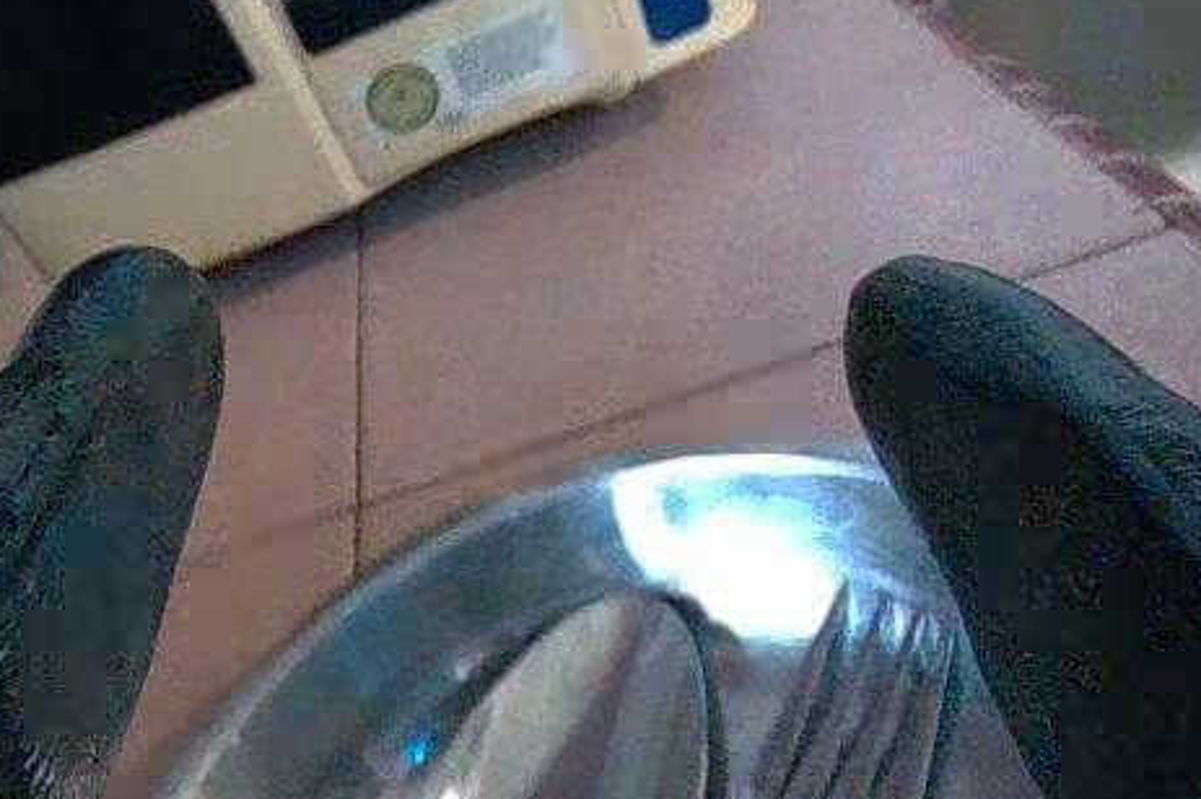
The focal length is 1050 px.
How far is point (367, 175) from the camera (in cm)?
28.5
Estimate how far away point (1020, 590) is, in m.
0.077
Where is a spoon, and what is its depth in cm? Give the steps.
Position in the image: (569, 784)
Endpoints: (447, 748), (706, 748)
Span in pixels = 706 - 447 = 259 px
Real span ≈ 4.0 cm
Depth = focal length · real span / span in pixels = 1050 · 4.0 / 259 = 16.2 cm
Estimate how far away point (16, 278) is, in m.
0.260
